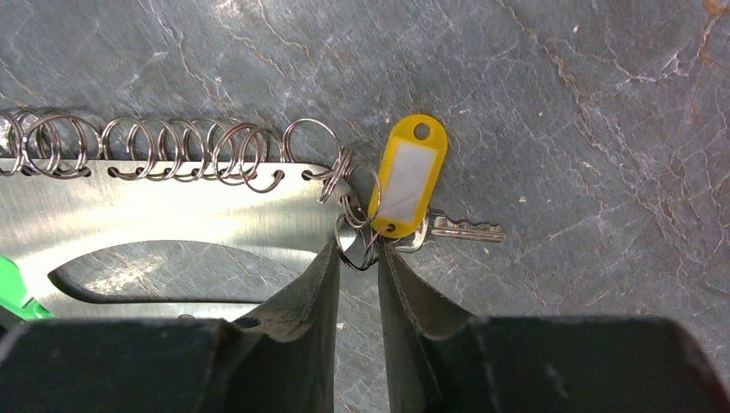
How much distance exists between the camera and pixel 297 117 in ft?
0.44

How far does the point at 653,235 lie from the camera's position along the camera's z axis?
15.8cm

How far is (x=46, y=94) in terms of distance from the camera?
0.420 ft

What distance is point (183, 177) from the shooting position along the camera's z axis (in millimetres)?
140

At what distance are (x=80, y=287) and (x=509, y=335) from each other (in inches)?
7.32

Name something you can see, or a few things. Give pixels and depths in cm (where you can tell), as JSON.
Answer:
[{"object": "yellow key", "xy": [410, 176], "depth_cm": 14.1}, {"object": "keyring", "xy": [177, 153]}]

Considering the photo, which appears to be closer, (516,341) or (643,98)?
(516,341)

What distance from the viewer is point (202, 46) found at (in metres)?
0.12

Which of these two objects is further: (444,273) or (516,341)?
(444,273)

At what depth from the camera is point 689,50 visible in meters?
0.13

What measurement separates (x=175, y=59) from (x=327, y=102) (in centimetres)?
5.3

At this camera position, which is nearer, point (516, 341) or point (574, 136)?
point (516, 341)

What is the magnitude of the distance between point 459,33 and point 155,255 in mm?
146

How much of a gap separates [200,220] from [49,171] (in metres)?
0.06

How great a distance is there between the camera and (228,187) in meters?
0.14

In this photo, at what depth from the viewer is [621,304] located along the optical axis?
17.1 cm

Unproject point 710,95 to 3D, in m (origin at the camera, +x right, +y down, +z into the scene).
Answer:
(0.128, -0.041, 0.136)

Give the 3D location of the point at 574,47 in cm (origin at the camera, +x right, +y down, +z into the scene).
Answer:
(7.3, -5.5, 12.8)
